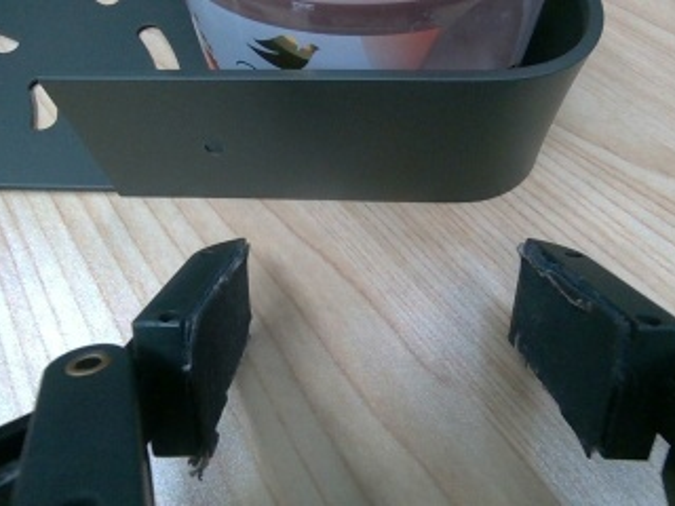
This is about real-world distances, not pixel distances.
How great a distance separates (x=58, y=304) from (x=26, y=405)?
0.080ft

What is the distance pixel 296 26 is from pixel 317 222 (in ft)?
0.164

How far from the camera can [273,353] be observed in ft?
0.347

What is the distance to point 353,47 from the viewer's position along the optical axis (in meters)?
0.089

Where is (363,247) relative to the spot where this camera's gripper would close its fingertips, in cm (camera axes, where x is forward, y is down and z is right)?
(0.6, -0.8, -0.2)

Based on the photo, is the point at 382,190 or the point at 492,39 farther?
the point at 382,190

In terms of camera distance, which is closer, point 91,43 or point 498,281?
point 498,281

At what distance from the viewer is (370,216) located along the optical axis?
124 millimetres

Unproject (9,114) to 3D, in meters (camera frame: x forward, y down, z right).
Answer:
(0.145, -0.044, -0.105)

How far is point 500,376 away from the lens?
0.102 m

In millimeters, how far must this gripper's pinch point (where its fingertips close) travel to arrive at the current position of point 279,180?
36

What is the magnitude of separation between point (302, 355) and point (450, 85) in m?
0.066

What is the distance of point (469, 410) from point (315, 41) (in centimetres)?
8.2

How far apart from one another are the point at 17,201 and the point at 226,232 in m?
0.062

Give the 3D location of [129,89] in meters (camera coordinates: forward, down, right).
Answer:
(0.095, -0.034, -0.043)

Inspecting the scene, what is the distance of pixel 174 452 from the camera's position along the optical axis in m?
0.067

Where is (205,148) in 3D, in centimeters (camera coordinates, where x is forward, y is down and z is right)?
(11.0, -2.5, -3.2)

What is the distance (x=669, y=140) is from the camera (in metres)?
0.134

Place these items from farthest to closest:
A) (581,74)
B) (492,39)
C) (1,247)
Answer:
(581,74) → (1,247) → (492,39)

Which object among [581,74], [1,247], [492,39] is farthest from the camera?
[581,74]

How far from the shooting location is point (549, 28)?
0.385 feet

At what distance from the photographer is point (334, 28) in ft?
0.282

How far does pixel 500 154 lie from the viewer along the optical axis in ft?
0.367

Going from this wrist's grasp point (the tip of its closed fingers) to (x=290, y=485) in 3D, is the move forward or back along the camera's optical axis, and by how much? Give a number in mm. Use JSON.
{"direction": "back", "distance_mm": 20}

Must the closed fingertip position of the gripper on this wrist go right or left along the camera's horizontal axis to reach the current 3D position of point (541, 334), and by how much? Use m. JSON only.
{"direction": "right", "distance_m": 0.028}

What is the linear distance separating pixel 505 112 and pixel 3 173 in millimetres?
138

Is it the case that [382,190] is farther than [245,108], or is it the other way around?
[382,190]
